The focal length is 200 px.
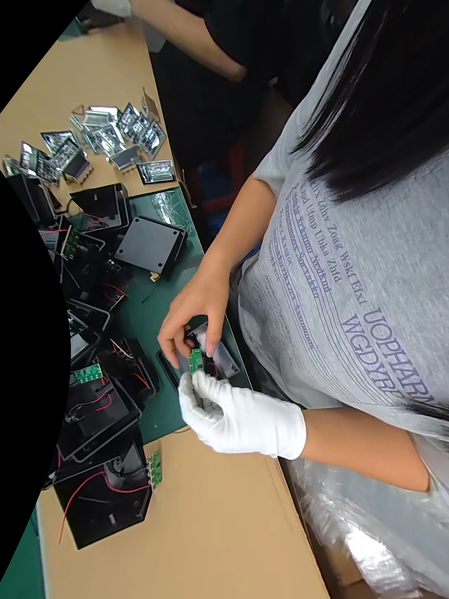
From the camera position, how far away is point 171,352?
24.8 centimetres

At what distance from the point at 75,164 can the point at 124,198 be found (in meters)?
0.119

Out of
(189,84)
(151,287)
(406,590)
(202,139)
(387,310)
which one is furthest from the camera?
(202,139)

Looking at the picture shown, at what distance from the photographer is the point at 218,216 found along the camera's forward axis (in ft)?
3.761

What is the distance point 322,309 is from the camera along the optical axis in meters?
0.202

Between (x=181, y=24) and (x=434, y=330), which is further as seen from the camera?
(x=181, y=24)

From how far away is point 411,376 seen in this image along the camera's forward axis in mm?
152

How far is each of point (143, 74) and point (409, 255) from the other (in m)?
0.768

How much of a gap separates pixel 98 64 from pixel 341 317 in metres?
0.870

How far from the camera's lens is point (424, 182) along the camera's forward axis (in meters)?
0.135

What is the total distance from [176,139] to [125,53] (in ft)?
1.344

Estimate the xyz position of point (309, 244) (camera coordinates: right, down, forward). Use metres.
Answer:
(0.087, -0.056, 0.207)

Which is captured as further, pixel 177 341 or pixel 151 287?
pixel 151 287

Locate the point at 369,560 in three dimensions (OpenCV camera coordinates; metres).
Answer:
(0.339, 0.607, 0.473)

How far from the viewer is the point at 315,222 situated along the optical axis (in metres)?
0.201

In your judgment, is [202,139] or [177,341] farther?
[202,139]

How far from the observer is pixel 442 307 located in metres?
0.138

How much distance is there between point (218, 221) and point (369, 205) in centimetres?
106.6

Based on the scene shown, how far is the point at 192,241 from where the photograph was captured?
0.376m

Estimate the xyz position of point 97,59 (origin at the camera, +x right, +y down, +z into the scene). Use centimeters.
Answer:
(-33.3, -63.1, 53.3)

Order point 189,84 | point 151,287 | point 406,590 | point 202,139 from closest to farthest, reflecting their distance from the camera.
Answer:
1. point 151,287
2. point 406,590
3. point 189,84
4. point 202,139

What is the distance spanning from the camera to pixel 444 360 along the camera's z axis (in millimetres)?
139

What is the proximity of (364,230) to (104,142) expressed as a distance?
1.630ft
